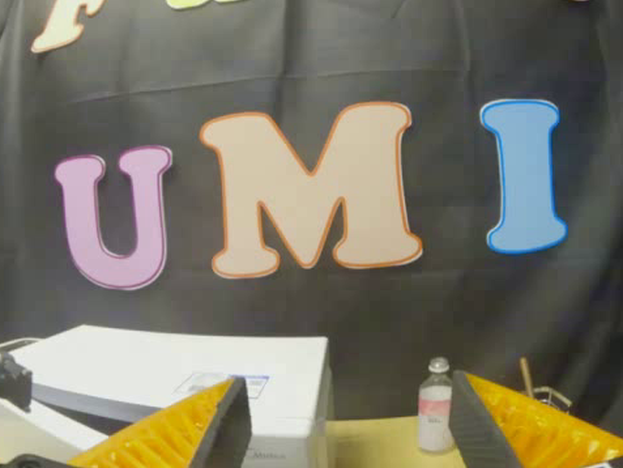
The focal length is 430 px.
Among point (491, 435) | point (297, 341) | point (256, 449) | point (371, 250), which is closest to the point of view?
point (491, 435)

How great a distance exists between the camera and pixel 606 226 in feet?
2.10

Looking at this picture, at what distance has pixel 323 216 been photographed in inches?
28.37

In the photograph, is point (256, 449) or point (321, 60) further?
point (321, 60)

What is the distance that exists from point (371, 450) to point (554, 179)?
625 mm

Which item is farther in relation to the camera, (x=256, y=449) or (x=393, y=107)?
(x=393, y=107)

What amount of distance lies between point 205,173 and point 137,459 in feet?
2.32

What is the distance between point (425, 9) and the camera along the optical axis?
685mm

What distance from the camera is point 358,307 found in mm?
718

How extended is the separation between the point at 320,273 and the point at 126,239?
0.39 m

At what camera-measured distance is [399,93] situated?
0.70 m

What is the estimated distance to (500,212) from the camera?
67.8 cm

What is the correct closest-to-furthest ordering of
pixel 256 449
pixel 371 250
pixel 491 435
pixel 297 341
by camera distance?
pixel 491 435 < pixel 256 449 < pixel 297 341 < pixel 371 250

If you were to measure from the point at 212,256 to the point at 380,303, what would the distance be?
1.042 ft

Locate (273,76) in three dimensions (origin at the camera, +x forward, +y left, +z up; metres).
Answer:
(0.735, 0.075, 0.334)

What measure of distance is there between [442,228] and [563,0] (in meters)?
0.62

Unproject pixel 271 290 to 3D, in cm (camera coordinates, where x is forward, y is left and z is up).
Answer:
(74.0, 7.3, -11.5)

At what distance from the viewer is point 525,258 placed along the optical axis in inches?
26.54

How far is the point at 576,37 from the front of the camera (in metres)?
0.63

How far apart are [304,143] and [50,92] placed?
0.66 meters

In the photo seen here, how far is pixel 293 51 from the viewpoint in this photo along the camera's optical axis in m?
0.73

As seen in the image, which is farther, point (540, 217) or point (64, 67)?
point (64, 67)

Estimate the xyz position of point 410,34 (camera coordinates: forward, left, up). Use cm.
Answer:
(69.2, -18.4, 42.5)
